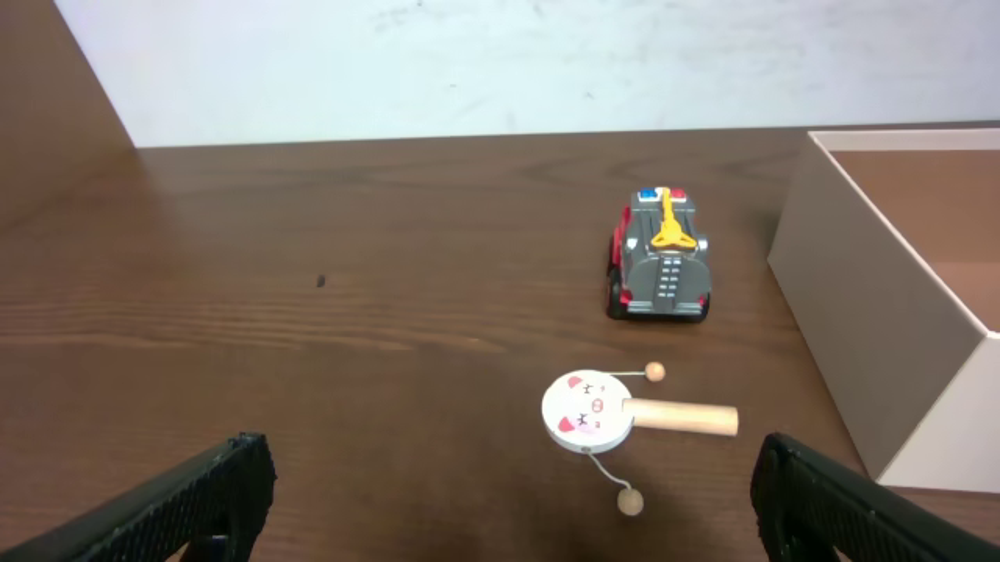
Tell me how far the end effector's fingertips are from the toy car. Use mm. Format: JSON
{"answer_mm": 235}

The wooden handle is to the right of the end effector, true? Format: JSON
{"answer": true}

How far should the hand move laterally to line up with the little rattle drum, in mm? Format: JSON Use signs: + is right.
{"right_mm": 49}

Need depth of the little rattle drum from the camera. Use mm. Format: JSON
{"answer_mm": 279}

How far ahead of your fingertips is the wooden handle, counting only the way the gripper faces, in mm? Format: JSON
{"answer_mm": 142}

